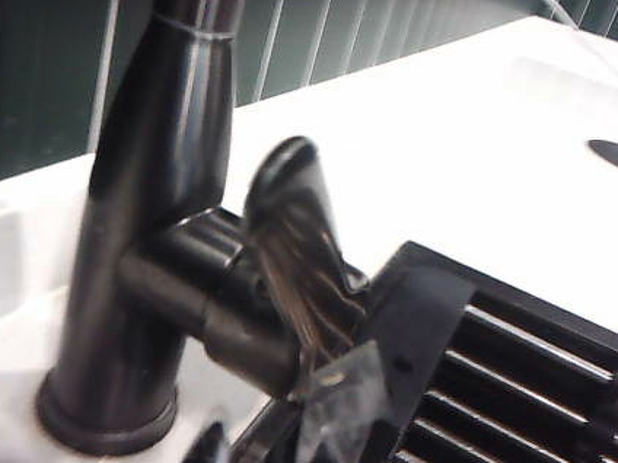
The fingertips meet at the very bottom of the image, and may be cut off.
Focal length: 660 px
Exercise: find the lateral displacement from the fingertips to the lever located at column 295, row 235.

Right: 0.1 inches.

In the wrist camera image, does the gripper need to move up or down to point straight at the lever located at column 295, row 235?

Up.

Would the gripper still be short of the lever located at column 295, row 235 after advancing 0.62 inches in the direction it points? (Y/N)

Y.

